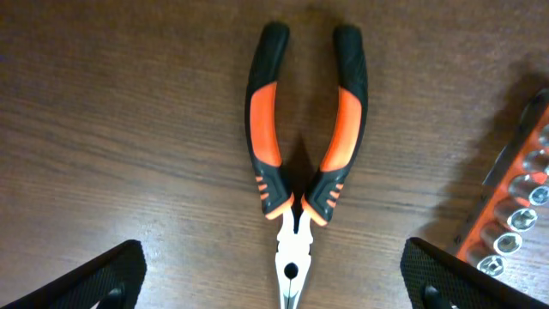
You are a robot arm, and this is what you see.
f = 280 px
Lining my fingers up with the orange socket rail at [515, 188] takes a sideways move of 109 millimeters to the right.
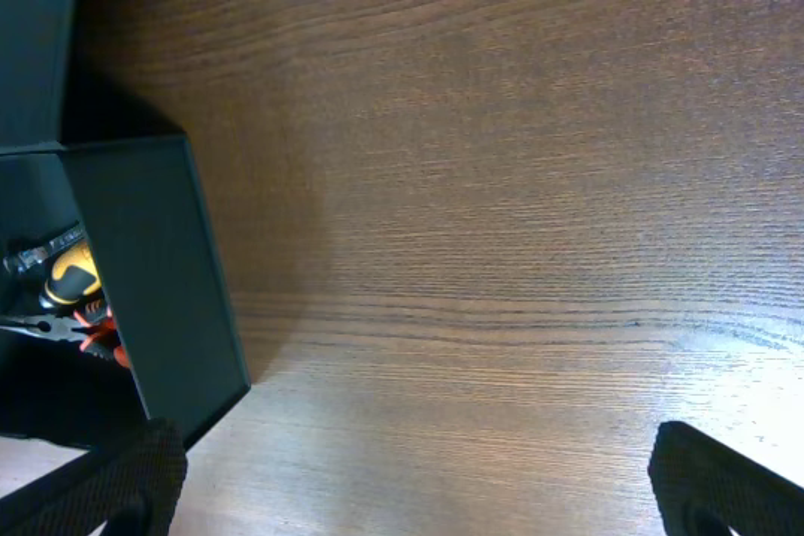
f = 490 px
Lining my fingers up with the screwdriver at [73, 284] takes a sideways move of 233 millimeters to the left.
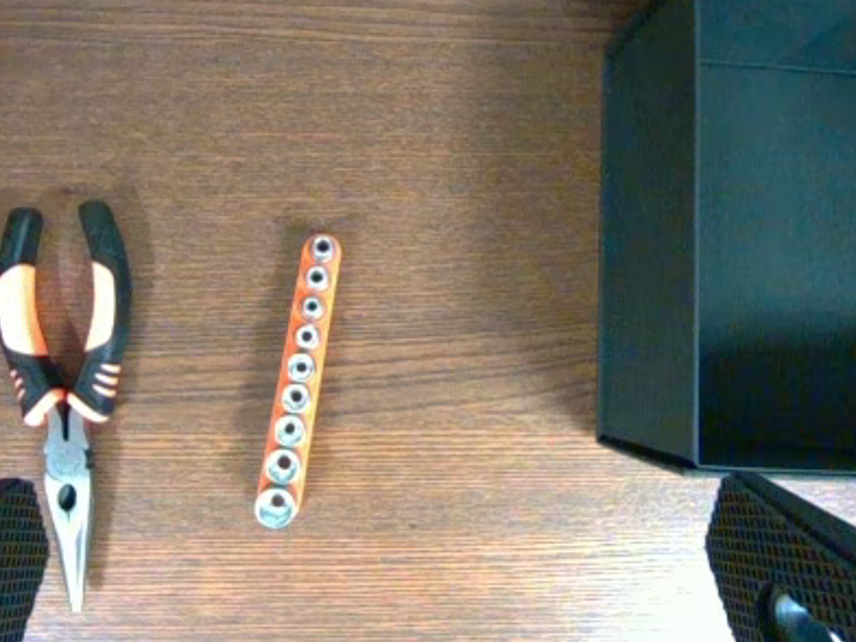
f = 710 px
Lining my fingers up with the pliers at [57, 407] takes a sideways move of 132 millimeters to the left.
